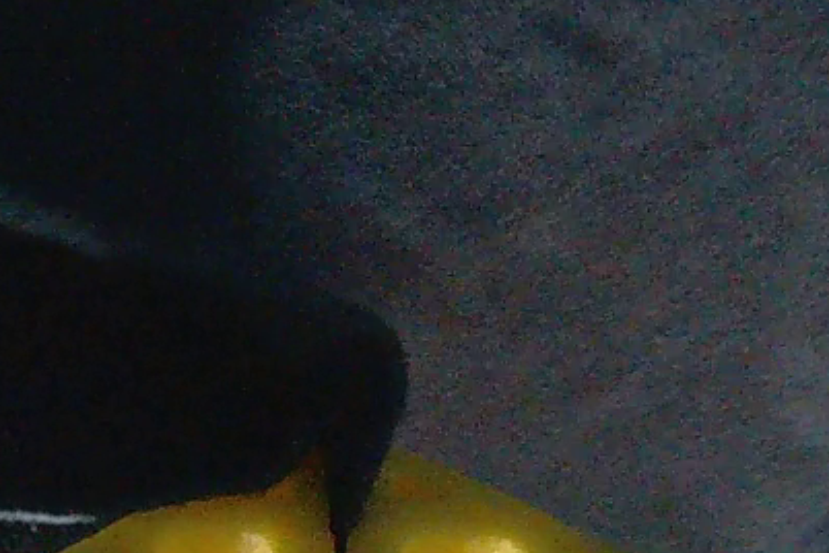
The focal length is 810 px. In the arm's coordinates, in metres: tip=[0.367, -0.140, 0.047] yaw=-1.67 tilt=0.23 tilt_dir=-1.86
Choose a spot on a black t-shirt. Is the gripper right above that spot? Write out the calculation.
Black t-shirt: at (188, 382)
Where the gripper would land: (296, 323)
Error right in the picture: about -0.016 m
Error up in the picture: about -0.008 m
Picture right, in the arm's axes = (cos(yaw), sin(yaw)) = (cos(-1.67), sin(-1.67)) = (-0.099, -0.995)
Picture up, in the arm's axes = (-sin(yaw), cos(yaw)) = (0.995, -0.099)
Move = error right * picture right + error up * picture up = -0.016 * (-0.099, -0.995) + (-0.008) * (0.995, -0.099) = (-0.006, 0.017) m
New position = tip + move = (0.367, -0.140) + (-0.006, 0.017) = (0.361, -0.123) m
Distance to move = sqrt((-0.006)^2 + 0.017^2) = 0.018 m
Lined up (within 0.02 m)? 0.018 < 0.02, so yes
